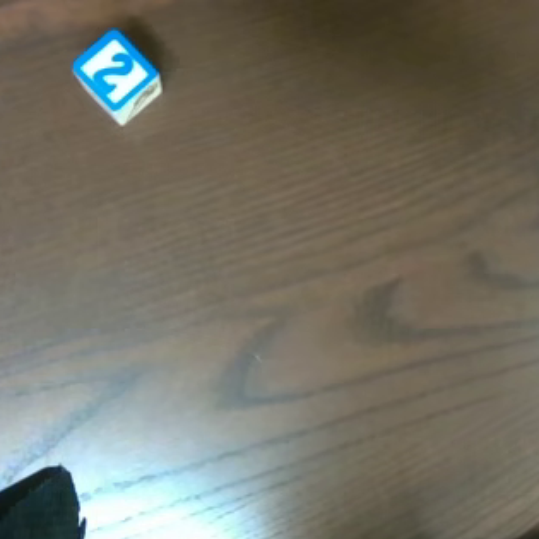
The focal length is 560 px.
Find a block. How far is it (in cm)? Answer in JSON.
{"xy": [117, 76], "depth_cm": 26.7}
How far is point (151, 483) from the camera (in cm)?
31.7
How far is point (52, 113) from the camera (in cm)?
28.9
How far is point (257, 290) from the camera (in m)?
0.323
